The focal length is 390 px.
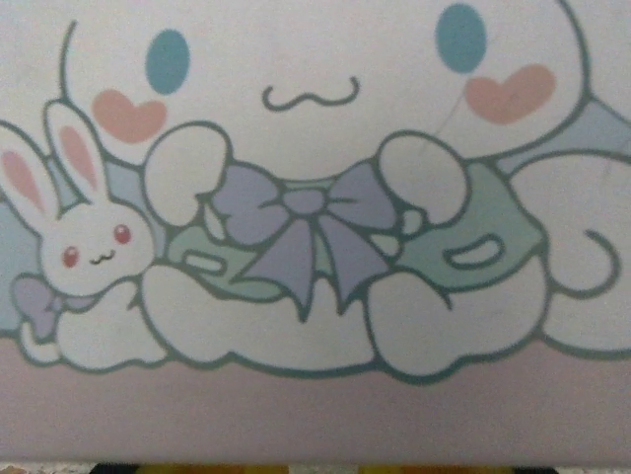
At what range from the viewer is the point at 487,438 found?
0.134 feet
